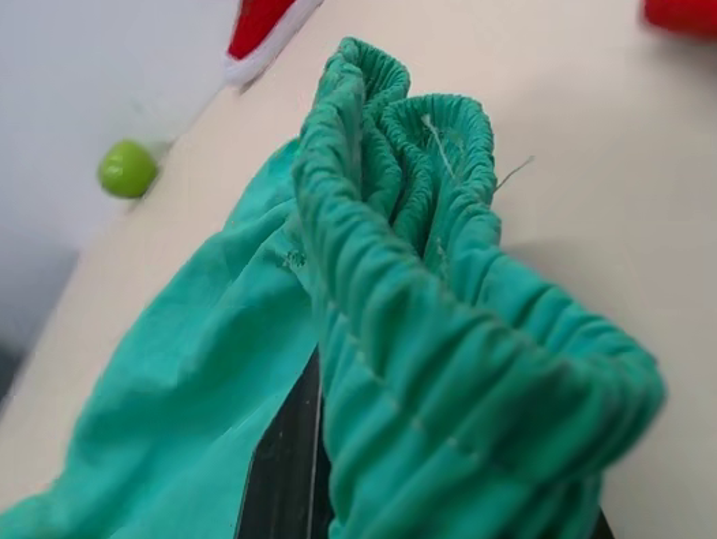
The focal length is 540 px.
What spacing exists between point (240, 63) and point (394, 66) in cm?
46.5

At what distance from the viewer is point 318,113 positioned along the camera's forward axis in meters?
0.077

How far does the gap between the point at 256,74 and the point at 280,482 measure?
0.512 meters

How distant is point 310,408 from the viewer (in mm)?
70

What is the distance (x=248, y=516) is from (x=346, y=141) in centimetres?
4.9

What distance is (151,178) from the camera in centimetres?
67.6

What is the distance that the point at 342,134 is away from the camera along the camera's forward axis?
7.5 centimetres

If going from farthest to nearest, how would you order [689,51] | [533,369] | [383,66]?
1. [689,51]
2. [383,66]
3. [533,369]

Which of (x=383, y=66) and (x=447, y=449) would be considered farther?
(x=383, y=66)

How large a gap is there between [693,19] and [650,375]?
0.364 feet

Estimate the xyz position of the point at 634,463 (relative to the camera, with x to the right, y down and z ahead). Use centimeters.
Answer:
(5.0, 3.5, 9.5)

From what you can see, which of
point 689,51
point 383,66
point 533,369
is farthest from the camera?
point 689,51

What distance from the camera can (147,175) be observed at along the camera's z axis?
26.13 inches

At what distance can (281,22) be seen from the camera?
48.9cm

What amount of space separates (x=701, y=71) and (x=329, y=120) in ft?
0.366

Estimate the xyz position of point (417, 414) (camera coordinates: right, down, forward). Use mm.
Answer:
(7, 16, 60)

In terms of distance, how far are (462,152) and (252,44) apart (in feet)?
1.559

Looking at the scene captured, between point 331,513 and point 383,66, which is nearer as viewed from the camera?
point 331,513

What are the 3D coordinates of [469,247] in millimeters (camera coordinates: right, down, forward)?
(14, -3, 68)

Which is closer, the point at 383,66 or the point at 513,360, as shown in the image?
the point at 513,360

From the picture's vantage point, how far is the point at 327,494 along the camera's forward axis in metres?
0.063

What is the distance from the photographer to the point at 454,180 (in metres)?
0.086

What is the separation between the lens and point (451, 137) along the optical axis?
9.1 centimetres
